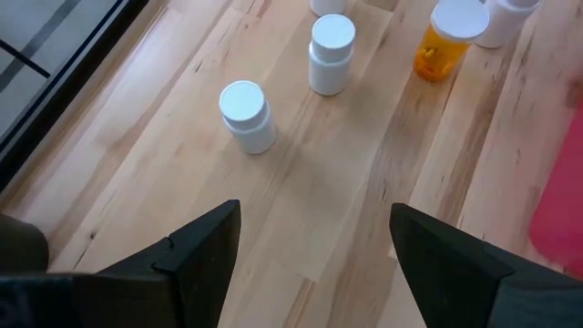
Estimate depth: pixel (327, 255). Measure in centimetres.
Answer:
Looks like 25.5 centimetres.
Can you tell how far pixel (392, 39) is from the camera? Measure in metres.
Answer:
It's about 0.318 metres away.
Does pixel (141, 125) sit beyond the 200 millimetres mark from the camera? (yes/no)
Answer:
yes
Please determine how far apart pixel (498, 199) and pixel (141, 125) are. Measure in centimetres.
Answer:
I'd say 35.0 centimetres.
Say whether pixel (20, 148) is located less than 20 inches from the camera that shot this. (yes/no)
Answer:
yes
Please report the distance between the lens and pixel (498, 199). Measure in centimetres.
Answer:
Estimated at 26.1 centimetres.
